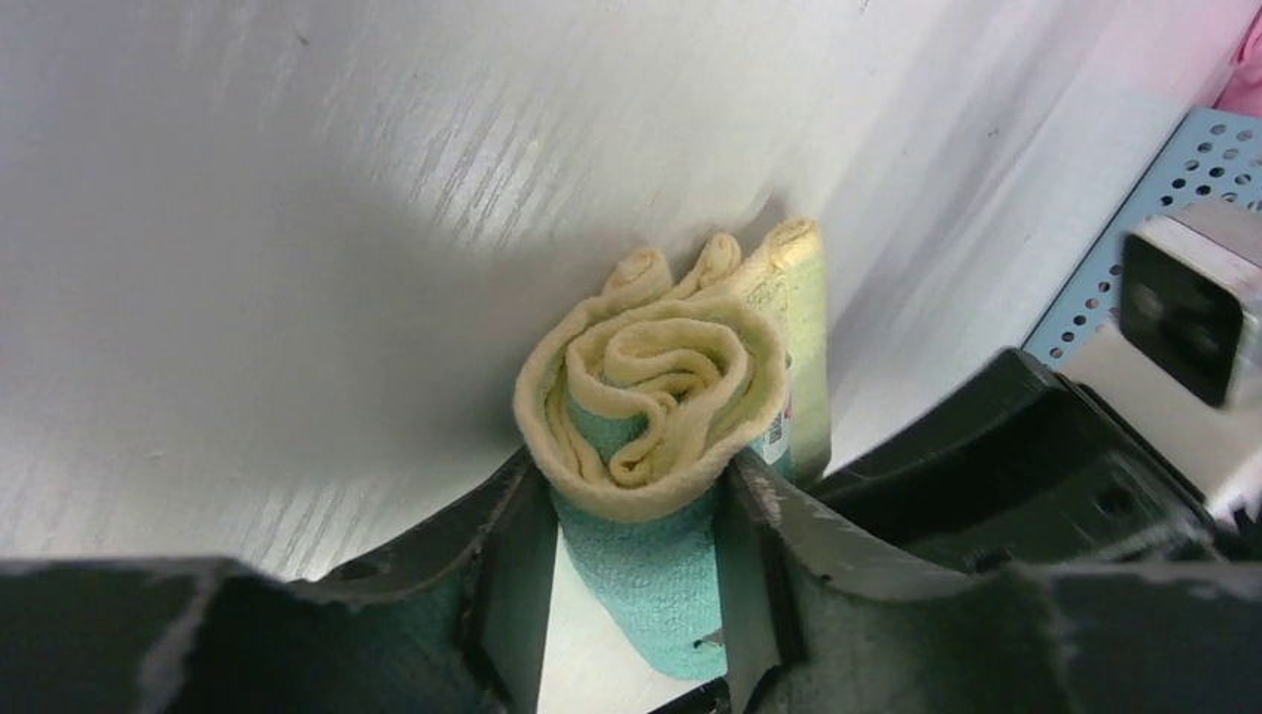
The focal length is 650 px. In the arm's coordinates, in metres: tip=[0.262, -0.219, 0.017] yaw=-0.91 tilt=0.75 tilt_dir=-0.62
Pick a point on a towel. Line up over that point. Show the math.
Towel: at (651, 393)
Spot straight below the gripper: (597, 410)
Offset right in the picture: about -0.007 m, ignoring height (the point only appears right of the landing spot because of the viewpoint)
Offset up in the picture: about 0.027 m
Picture right, in the arm's axes = (cos(yaw), sin(yaw)) = (cos(-0.91), sin(-0.91)) = (0.614, -0.790)
Picture up, in the arm's axes = (-sin(yaw), cos(yaw)) = (0.790, 0.614)
Move = offset right * picture right + offset up * picture up = -0.007 * (0.614, -0.790) + 0.027 * (0.790, 0.614) = (0.017, 0.022) m
New position = tip + move = (0.262, -0.219) + (0.017, 0.022) = (0.279, -0.197) m
Length of the move = sqrt(0.017^2 + 0.022^2) = 0.028 m
Lined up before moving (within 0.02 m)? 0.028 >= 0.02, so no
